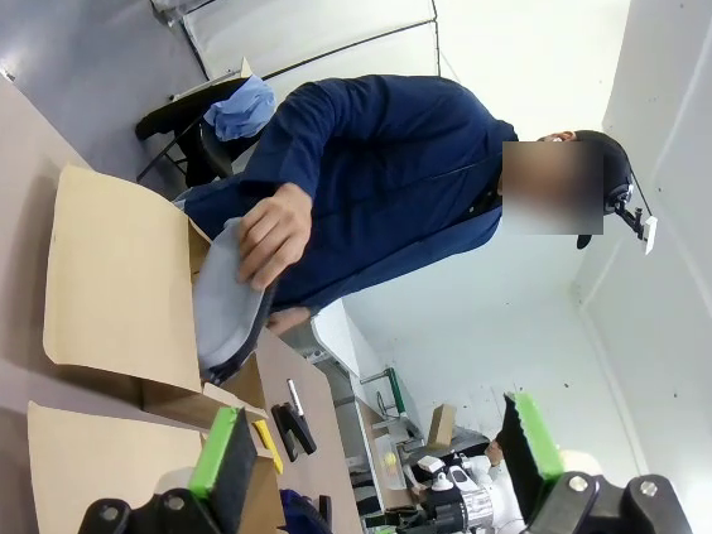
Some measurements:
depth of the point at (419, 205)
In centimetres, please. No need to be exact. Spell it out.
Eighty-six centimetres
The point at (91, 338) to the point at (625, 386), how far? In centimetres, please. No need to be exact. Spell it out.
Three hundred sixty-two centimetres
depth of the point at (371, 409)
In centimetres, please. No need to be exact. Spell it out.
Two hundred twenty-seven centimetres
what depth is the point at (620, 398) at
In centimetres, please. No need to be exact. Spell it out.
Three hundred ten centimetres
What is the depth value of the point at (30, 403)? In centimetres, please. No need to be exact. Spell it out.
Twenty-seven centimetres
Tell me the distance between the camera and the point at (625, 386). In centimetres, please. No need to be exact. Spell it out.
Three hundred one centimetres
Of the point at (510, 311) and the point at (91, 338), which has the smaller depth?
The point at (91, 338)
Length of the straight line joining the point at (620, 398) and the point at (419, 205)? In centimetres, please. No need to be exact. Spell it out.
Three hundred nineteen centimetres
